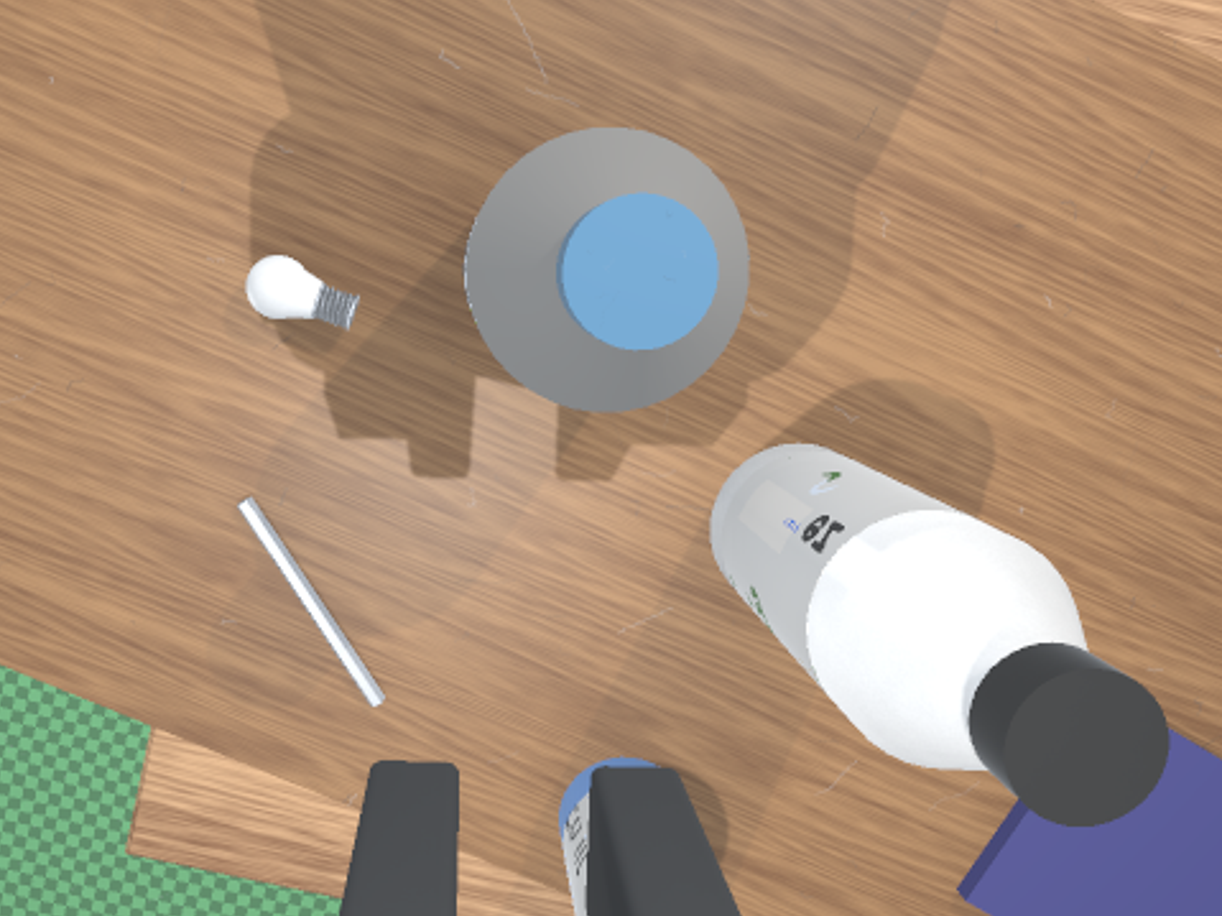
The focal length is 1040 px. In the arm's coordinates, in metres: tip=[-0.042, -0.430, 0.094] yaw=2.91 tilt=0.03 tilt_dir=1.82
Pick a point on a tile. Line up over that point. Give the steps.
Tile: at (1139, 876)
Where the gripper would land: (485, 522)
Offset right in the image ~ 0.227 m
Offset up in the image ~ -0.118 m
Image right, in the arm's axes = (cos(yaw), sin(yaw)) = (cos(2.91), sin(2.91)) = (-0.973, 0.230)
Image up, in the arm's axes = (-sin(yaw), cos(yaw)) = (-0.230, -0.973)
Move = offset right * image right + offset up * image up = 0.227 * (-0.973, 0.230) + (-0.118) * (-0.230, -0.973) = (-0.194, 0.167) m
New position = tip + move = (-0.042, -0.430) + (-0.194, 0.167) = (-0.236, -0.263) m
Distance to move = sqrt((-0.194)**2 + 0.167**2) = 0.256 m
Already lined up (within 0.02 m)? 0.256 >= 0.02, so no
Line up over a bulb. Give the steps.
Bulb: at (297, 294)
Where the gripper would land: (485, 522)
Offset right in the image ~ -0.060 m
Offset up in the image ~ 0.074 m
Image right, in the arm's axes = (cos(yaw), sin(yaw)) = (cos(2.91), sin(2.91)) = (-0.973, 0.230)
Image up, in the arm's axes = (-sin(yaw), cos(yaw)) = (-0.230, -0.973)
Move = offset right * image right + offset up * image up = -0.060 * (-0.973, 0.230) + 0.074 * (-0.230, -0.973) = (0.041, -0.086) m
New position = tip + move = (-0.042, -0.430) + (0.041, -0.086) = (-0.001, -0.516) m
Distance to move = sqrt(0.041**2 + (-0.086)**2) = 0.095 m
Already lined up (within 0.02 m)? 0.095 >= 0.02, so no
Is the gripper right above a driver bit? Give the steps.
Driver bit: at (312, 603)
Where the gripper would land: (485, 522)
Offset right in the image ~ -0.056 m
Offset up in the image ~ -0.028 m
Image right, in the arm's axes = (cos(yaw), sin(yaw)) = (cos(2.91), sin(2.91)) = (-0.973, 0.230)
Image up, in the arm's axes = (-sin(yaw), cos(yaw)) = (-0.230, -0.973)
Move = offset right * image right + offset up * image up = -0.056 * (-0.973, 0.230) + (-0.028) * (-0.230, -0.973) = (0.061, 0.014) m
New position = tip + move = (-0.042, -0.430) + (0.061, 0.014) = (0.019, -0.416) m
Distance to move = sqrt(0.061**2 + 0.014**2) = 0.063 m
Lined up (within 0.02 m)? 0.063 >= 0.02, so no
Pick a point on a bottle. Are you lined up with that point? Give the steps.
Bottle: at (608, 269)
Where the gripper would land: (485, 522)
Offset right in the image ~ 0.017 m
Offset up in the image ~ 0.083 m
Image right, in the arm's axes = (cos(yaw), sin(yaw)) = (cos(2.91), sin(2.91)) = (-0.973, 0.230)
Image up, in the arm's axes = (-sin(yaw), cos(yaw)) = (-0.230, -0.973)
Move = offset right * image right + offset up * image up = 0.017 * (-0.973, 0.230) + 0.083 * (-0.230, -0.973) = (-0.036, -0.077) m
New position = tip + move = (-0.042, -0.430) + (-0.036, -0.077) = (-0.078, -0.507) m
Distance to move = sqrt((-0.036)**2 + (-0.077)**2) = 0.085 m
Lined up (within 0.02 m)? 0.085 >= 0.02, so no
